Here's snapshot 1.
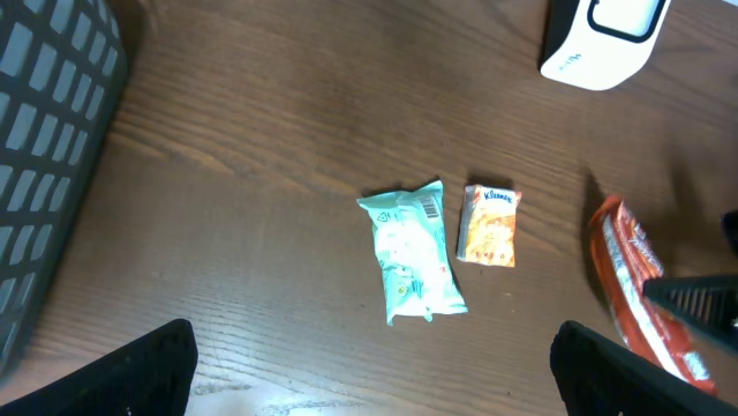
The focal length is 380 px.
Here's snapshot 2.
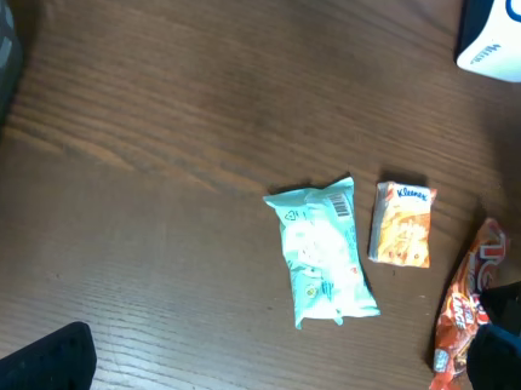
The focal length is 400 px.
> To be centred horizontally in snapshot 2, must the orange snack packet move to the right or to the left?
left
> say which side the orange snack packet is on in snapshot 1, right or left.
right
